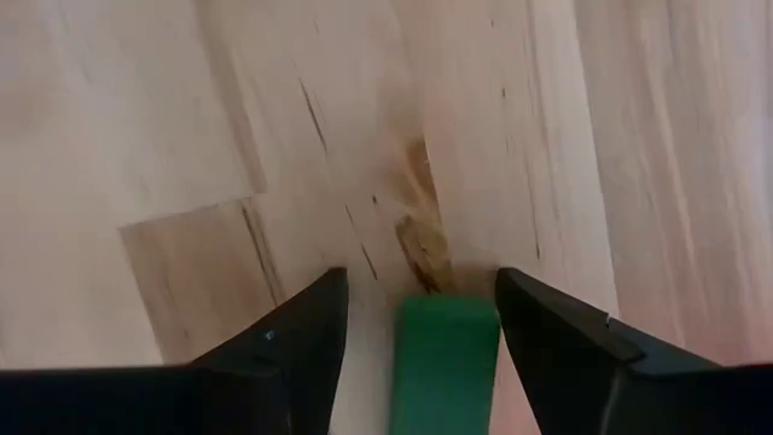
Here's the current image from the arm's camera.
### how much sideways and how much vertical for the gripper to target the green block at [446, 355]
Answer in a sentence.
The in-plane displacement between the gripper axis and the green block at [446, 355] amounts to 0.2cm to the right and 1.0cm down.

